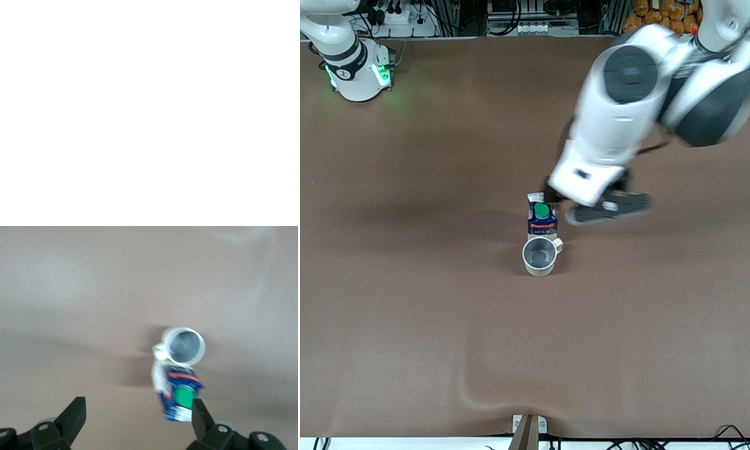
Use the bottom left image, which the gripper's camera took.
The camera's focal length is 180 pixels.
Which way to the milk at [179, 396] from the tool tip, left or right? right
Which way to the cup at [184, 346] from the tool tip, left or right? right
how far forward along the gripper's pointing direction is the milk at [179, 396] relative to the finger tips ~0.158 meters
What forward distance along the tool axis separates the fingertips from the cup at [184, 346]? ~0.339 meters
